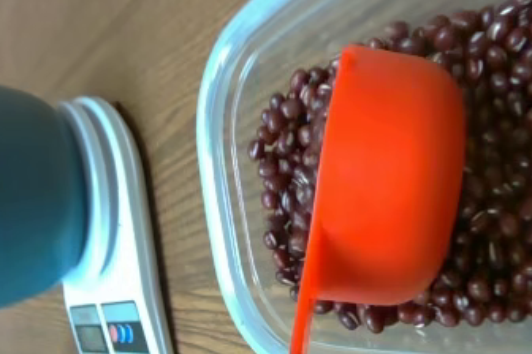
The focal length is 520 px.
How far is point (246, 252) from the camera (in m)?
0.17
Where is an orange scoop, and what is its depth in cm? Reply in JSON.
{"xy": [393, 150], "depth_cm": 10.4}
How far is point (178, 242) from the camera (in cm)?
34.3
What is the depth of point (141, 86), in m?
0.37
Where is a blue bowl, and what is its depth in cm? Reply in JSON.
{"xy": [10, 158], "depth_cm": 30.1}
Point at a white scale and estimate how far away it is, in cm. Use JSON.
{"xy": [111, 285], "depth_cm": 37.5}
